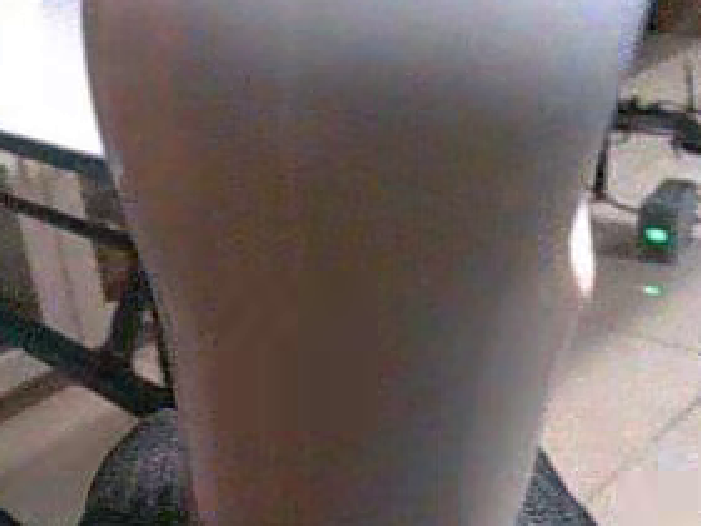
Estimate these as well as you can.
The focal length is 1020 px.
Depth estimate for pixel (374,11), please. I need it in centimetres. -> 6.2
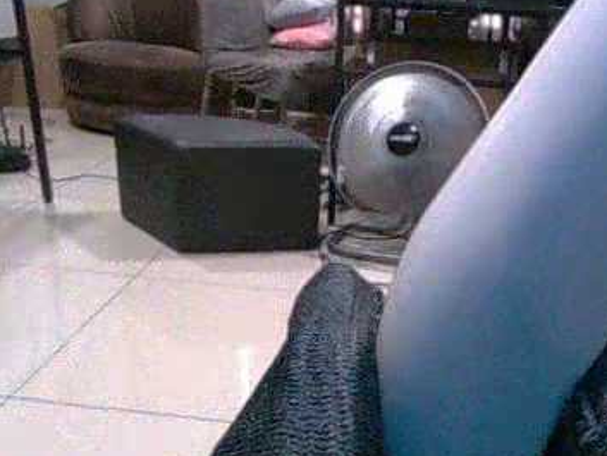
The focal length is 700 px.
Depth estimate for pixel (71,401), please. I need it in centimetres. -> 116.0
